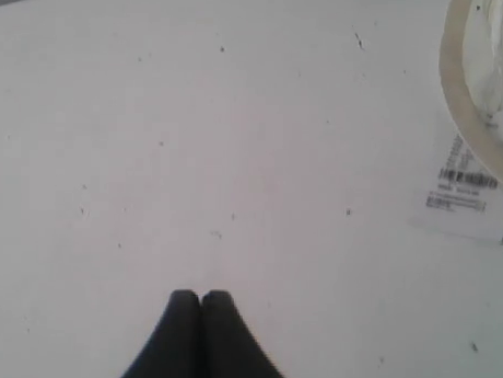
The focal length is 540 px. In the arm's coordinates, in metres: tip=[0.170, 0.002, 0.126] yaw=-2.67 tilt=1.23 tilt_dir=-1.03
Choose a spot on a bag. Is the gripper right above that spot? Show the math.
Bag: at (491, 91)
Where the gripper would land: below the image
Gap right in the image ≈ 0.153 m
Gap up in the image ≈ 0.201 m
Image right, in the arm's axes = (cos(yaw), sin(yaw)) = (cos(-2.67), sin(-2.67)) = (-0.891, -0.454)
Image up, in the arm's axes = (-sin(yaw), cos(yaw)) = (0.454, -0.891)
Move = gap right × image right + gap up × image up = 0.153 × (-0.891, -0.454) + 0.201 × (0.454, -0.891) = (-0.045, -0.249) m
Goal = tip + move = (0.170, 0.002) + (-0.045, -0.249) = (0.125, -0.247) m
Distance to move = √((-0.045)² + (-0.249)²) = 0.253 m
Lined up (within 0.02 m)? 0.253 ≥ 0.02, so no
